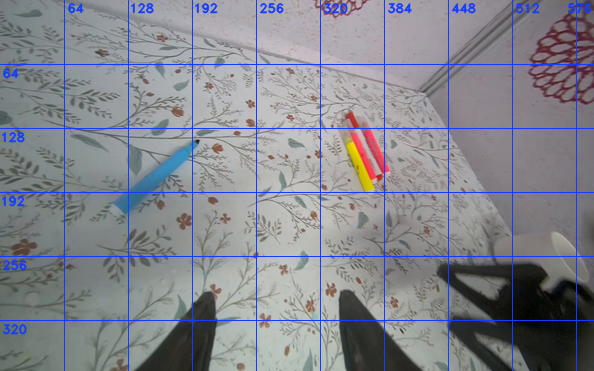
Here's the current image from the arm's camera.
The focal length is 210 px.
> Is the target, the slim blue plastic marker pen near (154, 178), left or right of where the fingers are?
Left
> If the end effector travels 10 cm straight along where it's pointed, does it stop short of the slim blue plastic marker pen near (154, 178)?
Yes
